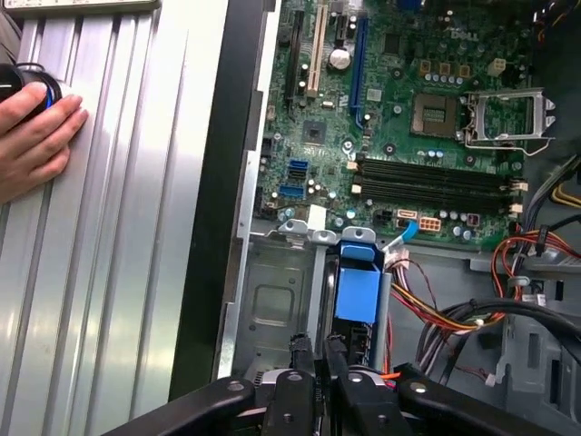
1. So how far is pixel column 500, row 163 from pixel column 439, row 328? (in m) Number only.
0.168
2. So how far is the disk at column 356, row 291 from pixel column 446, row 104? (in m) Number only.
0.241
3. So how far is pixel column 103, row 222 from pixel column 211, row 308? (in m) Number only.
0.237
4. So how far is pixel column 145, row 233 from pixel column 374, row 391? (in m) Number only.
0.304
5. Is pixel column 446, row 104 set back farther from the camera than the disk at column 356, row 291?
Yes
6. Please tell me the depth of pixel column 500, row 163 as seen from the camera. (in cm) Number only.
33.5
